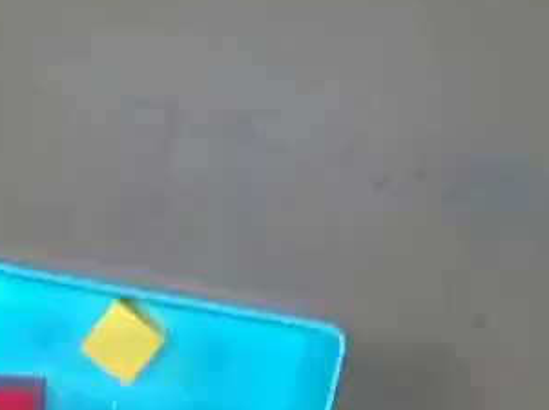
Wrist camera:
What's the grasp width for the yellow block at [124, 341], in centimeters? Round it. Approximately 5 cm.
Can you tell how far the red block at [10, 401] is from the camera, in centimeters? Round it. That's 56 cm.
How far do you reckon the yellow block at [124, 341] is from the red block at [10, 401], in centimeters? Round it. About 11 cm apart.
